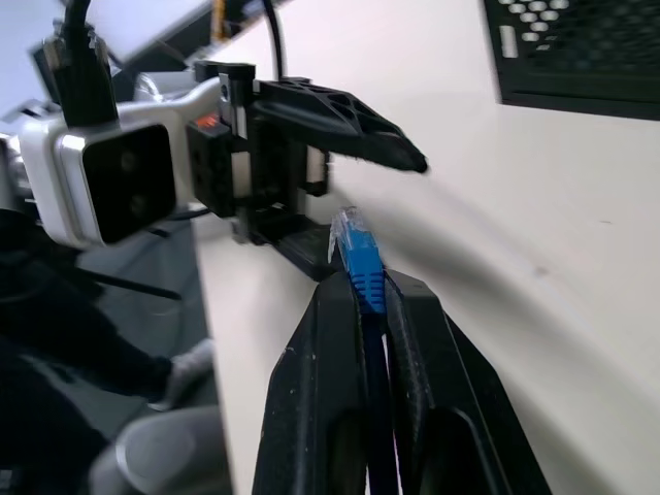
Report the depth value at point column 593, row 23.
Answer:
Approx. 188 millimeters.
i need the depth for point column 101, row 81
Answer:
Approx. 141 millimeters.
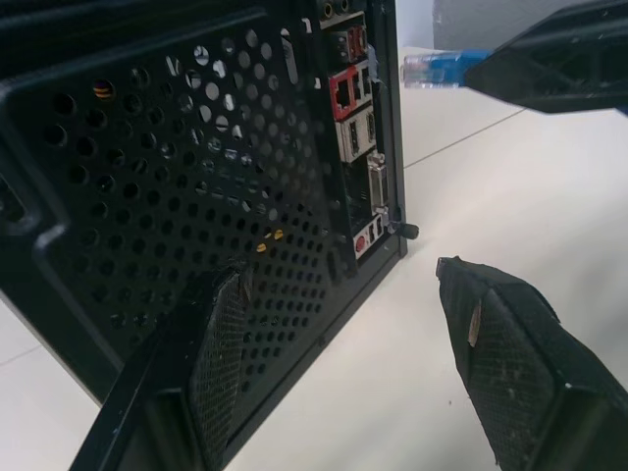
Report the depth value at point column 253, row 67.
Answer:
Approx. 128 millimeters.
i need the depth for point column 260, row 65
Answer:
Approx. 130 millimeters.
